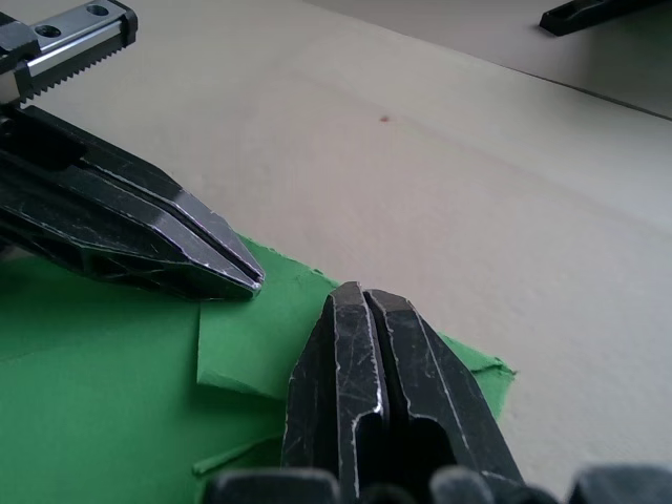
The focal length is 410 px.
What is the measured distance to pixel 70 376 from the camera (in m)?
0.104

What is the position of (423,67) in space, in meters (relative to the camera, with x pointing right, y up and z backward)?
(0.040, 0.084, -0.188)

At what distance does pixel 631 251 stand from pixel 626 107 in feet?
0.268

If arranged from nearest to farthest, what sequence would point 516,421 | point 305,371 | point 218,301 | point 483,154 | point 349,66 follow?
point 305,371 → point 516,421 → point 218,301 → point 483,154 → point 349,66

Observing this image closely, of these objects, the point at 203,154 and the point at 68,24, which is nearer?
the point at 68,24

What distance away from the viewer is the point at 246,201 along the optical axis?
137 millimetres

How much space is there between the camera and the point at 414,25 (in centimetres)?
21.4

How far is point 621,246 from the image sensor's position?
0.402 feet

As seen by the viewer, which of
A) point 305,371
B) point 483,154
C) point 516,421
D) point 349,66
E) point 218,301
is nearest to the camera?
point 305,371

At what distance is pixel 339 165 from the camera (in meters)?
0.147

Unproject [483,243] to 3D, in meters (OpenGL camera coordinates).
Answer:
(0.045, 0.002, -0.125)

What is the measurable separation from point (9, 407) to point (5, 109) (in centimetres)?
7.4

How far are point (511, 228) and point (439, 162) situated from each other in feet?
0.119

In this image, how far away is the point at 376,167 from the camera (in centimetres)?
14.6

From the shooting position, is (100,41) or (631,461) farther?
(100,41)

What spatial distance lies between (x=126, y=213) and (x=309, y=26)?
16.4 cm

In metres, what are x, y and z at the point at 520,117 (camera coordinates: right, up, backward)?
(0.074, 0.053, -0.164)

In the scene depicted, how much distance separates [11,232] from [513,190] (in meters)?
0.145

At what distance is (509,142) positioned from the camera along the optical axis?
15.4cm

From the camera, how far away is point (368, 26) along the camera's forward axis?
21.4cm

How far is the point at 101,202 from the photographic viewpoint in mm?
96

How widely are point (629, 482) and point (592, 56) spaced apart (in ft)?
0.671

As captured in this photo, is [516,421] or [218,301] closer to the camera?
[516,421]
